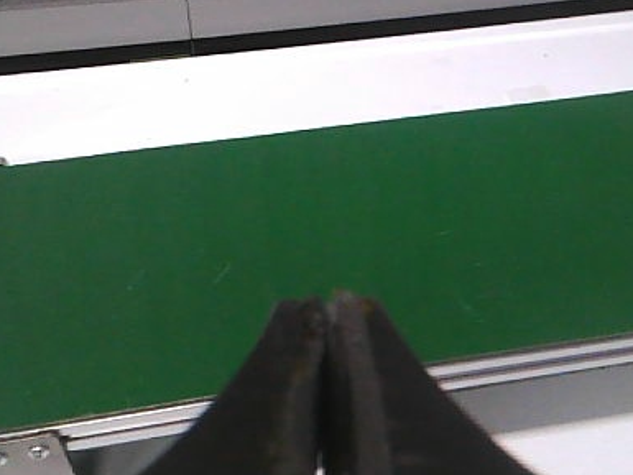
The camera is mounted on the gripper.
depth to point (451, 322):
35 cm
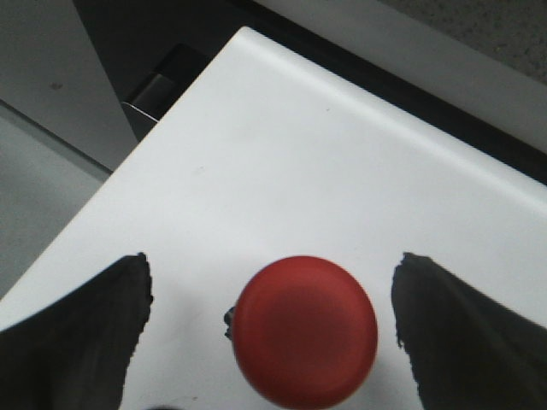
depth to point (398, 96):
23 cm
